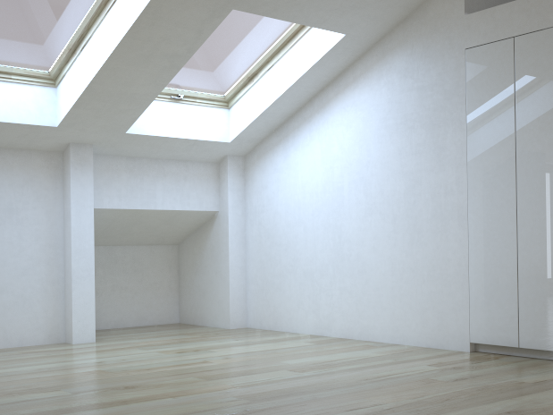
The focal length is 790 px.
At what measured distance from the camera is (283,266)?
7.55 metres

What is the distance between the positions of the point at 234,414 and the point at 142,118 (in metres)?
3.96

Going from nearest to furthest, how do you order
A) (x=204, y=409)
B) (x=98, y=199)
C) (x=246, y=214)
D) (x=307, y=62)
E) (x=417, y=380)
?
1. (x=204, y=409)
2. (x=417, y=380)
3. (x=307, y=62)
4. (x=98, y=199)
5. (x=246, y=214)

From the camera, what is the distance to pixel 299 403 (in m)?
4.01

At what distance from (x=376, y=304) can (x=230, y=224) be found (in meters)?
2.02

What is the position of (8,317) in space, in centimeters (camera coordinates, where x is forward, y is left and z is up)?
(686, 220, -92)

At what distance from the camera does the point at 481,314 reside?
5623 millimetres

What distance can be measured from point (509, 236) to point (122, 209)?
3.68 meters

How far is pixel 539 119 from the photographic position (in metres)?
5.26

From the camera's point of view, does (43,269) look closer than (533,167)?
No

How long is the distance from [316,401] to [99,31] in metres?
3.43

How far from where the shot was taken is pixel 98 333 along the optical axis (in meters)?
7.87

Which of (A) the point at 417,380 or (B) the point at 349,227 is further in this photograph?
(B) the point at 349,227

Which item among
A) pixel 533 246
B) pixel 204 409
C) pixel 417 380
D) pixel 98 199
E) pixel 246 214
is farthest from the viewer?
pixel 246 214

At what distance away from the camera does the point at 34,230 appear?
7021 mm

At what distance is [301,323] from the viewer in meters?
7.31

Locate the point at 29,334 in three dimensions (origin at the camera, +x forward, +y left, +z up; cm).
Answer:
(695, 206, -108)

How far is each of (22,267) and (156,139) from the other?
5.20ft

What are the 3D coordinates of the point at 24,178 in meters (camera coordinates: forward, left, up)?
(7.00, 2.10, 0.24)

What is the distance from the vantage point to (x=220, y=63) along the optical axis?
7.12 m

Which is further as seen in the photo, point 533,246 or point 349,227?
point 349,227

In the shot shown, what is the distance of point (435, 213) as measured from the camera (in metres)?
6.01

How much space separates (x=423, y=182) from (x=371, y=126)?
769 mm
